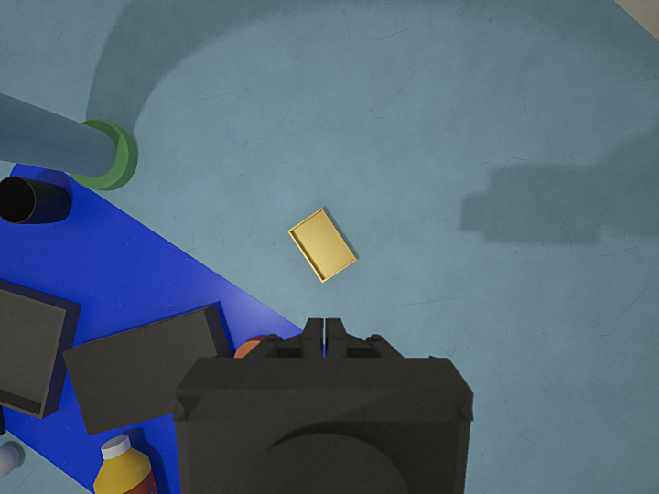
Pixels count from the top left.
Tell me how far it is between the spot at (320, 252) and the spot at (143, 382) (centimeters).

27.6 centimeters

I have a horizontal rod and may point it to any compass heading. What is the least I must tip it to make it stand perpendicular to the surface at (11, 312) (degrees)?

90 degrees

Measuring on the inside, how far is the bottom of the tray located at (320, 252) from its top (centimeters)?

0.8 centimeters

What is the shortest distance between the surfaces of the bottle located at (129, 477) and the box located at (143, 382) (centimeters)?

1.6 centimeters

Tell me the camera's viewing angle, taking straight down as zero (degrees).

6 degrees

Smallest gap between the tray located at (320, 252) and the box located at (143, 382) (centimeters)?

13.6 centimeters

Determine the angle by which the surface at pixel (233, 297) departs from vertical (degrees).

90 degrees

